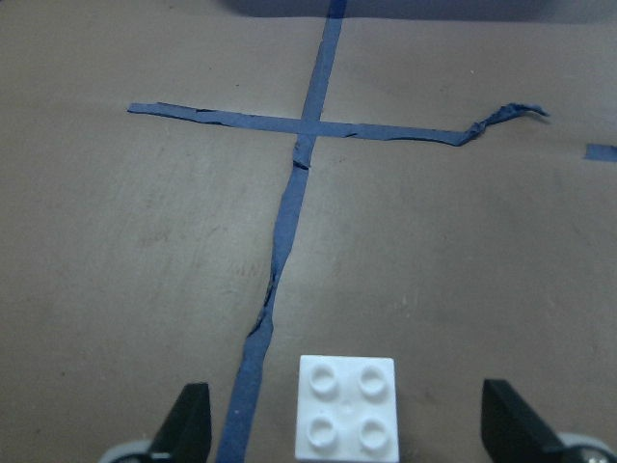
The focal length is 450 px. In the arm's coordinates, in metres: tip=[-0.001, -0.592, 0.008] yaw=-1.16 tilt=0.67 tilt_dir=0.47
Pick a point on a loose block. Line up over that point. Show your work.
Loose block: pixel (347, 410)
Where the gripper would land: (344, 396)
Error right in the image: about 0.001 m
Error up in the image: about -0.007 m
Image right, in the arm's axes = (cos(yaw), sin(yaw)) = (cos(-1.16), sin(-1.16)) = (0.399, -0.917)
Image up, in the arm's axes = (-sin(yaw), cos(yaw)) = (0.917, 0.399)
Move = error right * image right + error up * image up = 0.001 * (0.399, -0.917) + (-0.007) * (0.917, 0.399) = (-0.006, -0.004) m
New position = tip + move = (-0.001, -0.592) + (-0.006, -0.004) = (-0.007, -0.596) m
Length of the move = sqrt((-0.006)^2 + (-0.004)^2) = 0.007 m
Already lined up (within 0.02 m)? 0.007 < 0.02, so yes
